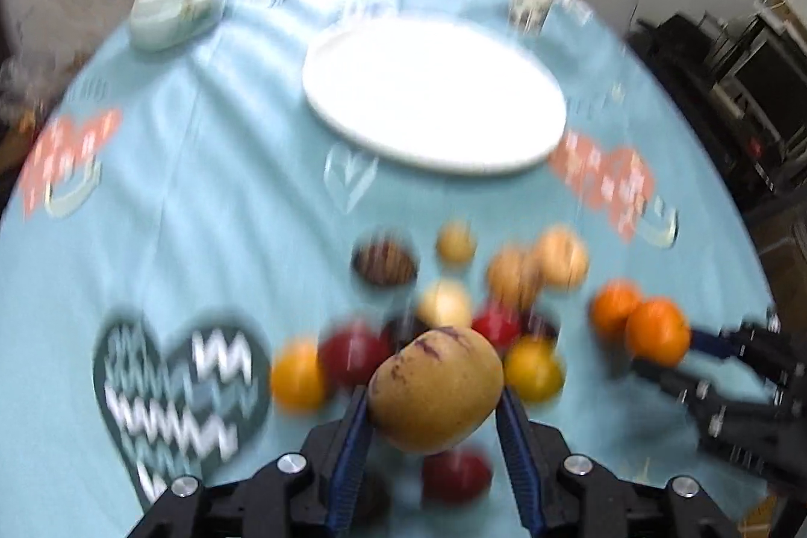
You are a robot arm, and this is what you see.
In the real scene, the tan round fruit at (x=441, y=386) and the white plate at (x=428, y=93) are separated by 0.324 m, point to point.
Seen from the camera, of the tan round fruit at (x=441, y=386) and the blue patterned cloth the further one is the blue patterned cloth.
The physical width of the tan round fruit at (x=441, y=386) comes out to 0.041 m.
